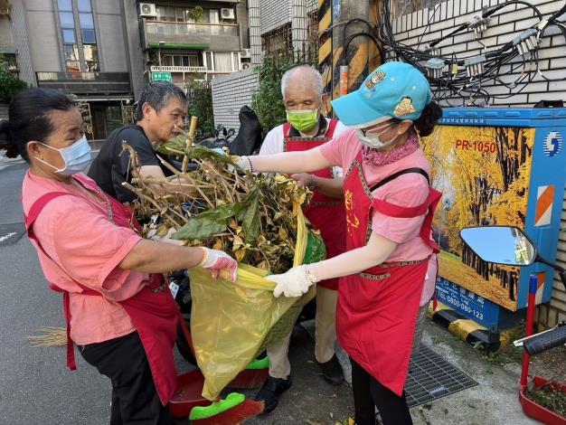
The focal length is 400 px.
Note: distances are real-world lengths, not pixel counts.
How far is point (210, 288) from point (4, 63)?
2666 cm

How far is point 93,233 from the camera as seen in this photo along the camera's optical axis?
4.85 ft

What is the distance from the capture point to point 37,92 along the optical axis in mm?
1578

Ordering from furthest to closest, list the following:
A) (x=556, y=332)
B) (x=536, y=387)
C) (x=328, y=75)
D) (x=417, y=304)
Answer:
(x=328, y=75) → (x=536, y=387) → (x=417, y=304) → (x=556, y=332)

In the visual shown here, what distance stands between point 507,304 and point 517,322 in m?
0.38

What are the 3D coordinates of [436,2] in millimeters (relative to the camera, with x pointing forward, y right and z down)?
(3828, 1464, -2008)

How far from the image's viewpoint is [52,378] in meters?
3.01

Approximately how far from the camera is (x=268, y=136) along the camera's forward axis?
276cm

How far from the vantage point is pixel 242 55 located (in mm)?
31891

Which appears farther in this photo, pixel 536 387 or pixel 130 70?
pixel 130 70

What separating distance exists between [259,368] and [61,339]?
6.33 ft

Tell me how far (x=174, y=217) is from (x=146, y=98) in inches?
36.6

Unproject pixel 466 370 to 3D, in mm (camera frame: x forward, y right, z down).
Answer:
(2748, 1262, 1082)

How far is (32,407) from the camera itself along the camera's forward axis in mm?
2695

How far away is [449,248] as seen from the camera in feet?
10.5

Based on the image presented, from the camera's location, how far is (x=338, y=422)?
236 cm

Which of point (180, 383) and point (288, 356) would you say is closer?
point (180, 383)

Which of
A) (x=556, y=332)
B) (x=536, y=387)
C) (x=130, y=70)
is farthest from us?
(x=130, y=70)

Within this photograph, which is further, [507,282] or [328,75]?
[328,75]

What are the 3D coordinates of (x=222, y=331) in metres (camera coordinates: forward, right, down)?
(1.84, -0.28, 0.55)

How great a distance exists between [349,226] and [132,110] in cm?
2729

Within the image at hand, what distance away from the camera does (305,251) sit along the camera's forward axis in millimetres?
1853

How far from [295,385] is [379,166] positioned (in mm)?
1751
